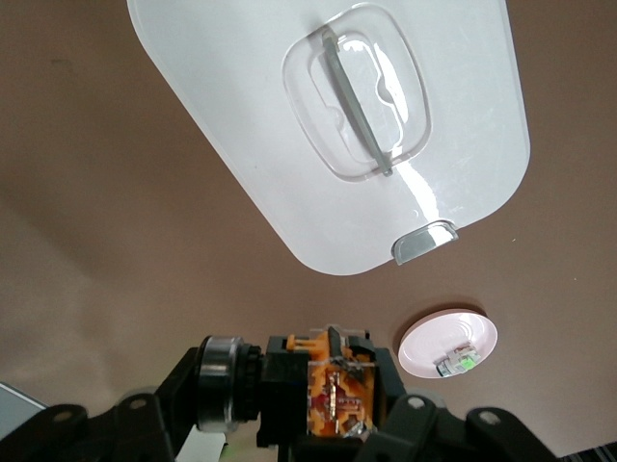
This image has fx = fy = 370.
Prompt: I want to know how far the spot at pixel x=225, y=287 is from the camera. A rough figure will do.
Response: The distance from the camera to the spot at pixel x=225, y=287 is 584 mm.

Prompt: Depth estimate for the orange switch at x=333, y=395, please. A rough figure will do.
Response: The camera depth at the orange switch at x=333, y=395 is 132 mm.

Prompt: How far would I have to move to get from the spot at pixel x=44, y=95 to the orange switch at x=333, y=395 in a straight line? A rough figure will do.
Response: The direct distance between the spot at pixel x=44, y=95 and the orange switch at x=333, y=395 works out to 459 mm.

